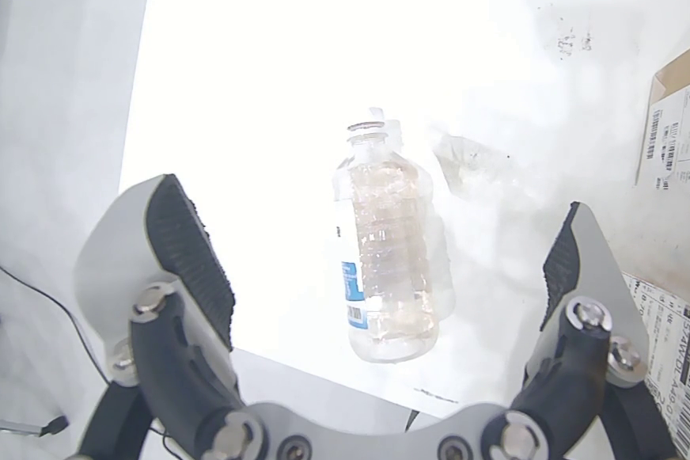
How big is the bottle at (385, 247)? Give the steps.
Actual size ≈ 19.6 cm
Edge pixels: (379, 109), (391, 362)
Size in pixels = √((391 - 379)² + (362 - 109)²) = 253 px
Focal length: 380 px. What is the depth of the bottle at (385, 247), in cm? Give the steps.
Distance from the camera = focal length · actual size / size in pixels = 380 · 19.6 / 253 = 29.4 cm
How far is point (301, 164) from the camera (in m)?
0.34
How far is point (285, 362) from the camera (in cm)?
34.7
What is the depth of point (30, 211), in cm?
122.6
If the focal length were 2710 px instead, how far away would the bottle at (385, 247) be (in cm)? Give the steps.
Distance from the camera = focal length · actual size / size in pixels = 2710 · 19.6 / 253 = 209.9 cm
